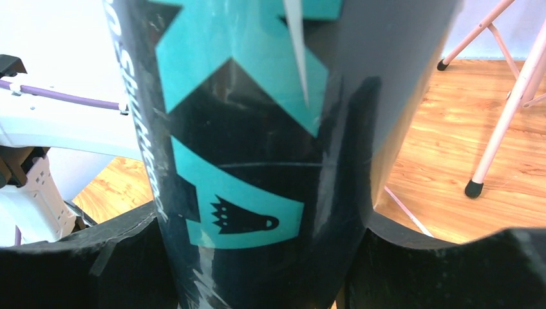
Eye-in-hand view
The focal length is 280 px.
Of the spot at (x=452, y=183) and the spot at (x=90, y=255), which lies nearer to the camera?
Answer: the spot at (x=90, y=255)
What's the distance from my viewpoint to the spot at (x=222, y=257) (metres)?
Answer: roughly 0.069 meters
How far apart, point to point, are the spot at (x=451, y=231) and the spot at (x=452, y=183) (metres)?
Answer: roughly 0.084 meters
